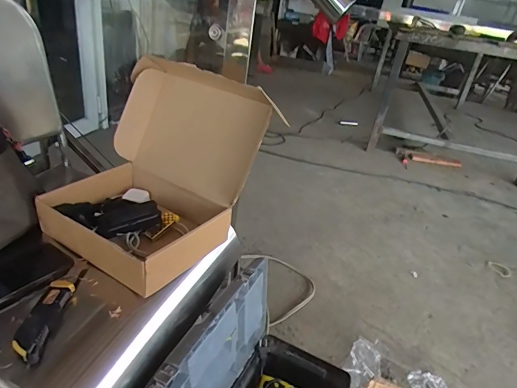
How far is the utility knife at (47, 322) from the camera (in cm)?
51.1
